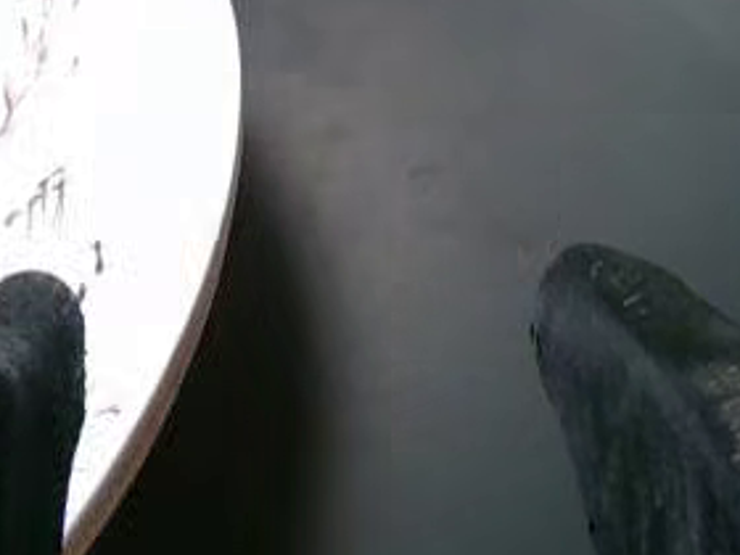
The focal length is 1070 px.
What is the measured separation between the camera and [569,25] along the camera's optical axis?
178 millimetres

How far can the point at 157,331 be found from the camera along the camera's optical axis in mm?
124

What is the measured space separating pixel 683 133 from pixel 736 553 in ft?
0.332

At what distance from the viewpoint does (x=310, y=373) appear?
5.97 inches

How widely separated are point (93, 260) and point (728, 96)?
0.096 meters

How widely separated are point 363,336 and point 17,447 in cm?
8.4

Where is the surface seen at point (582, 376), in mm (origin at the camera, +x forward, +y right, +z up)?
(95, 18, -8)

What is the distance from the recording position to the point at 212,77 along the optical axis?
14.1cm

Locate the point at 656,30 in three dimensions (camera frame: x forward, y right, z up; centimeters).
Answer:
(17.4, 4.4, 3.9)

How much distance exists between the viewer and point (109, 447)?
116 millimetres

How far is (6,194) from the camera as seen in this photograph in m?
0.168

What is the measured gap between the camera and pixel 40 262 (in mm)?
158

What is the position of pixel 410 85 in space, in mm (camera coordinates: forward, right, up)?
(177, 6, 32)

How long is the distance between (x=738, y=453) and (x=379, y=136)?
0.109m

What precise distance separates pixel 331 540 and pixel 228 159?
0.049 metres

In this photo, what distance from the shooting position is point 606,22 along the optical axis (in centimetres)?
17.7

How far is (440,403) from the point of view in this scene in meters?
0.145

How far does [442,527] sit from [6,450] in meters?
0.075
